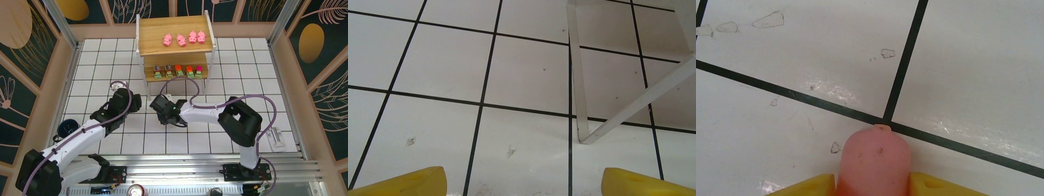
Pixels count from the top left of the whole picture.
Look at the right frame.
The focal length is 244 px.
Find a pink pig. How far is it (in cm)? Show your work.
Position in the image: (875, 162)
Edge pixels: (837, 183), (907, 183)
Span in the image = 907 - 837 = 70 px
Actual span ≈ 2.6 cm
Distance = focal length * actual span / span in the image = 244 * 2.6 / 70 = 9.1 cm
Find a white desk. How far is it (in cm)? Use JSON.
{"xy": [792, 8], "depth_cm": 11.2}
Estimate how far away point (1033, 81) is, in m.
0.10
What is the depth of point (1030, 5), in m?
0.10
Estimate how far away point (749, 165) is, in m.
0.11
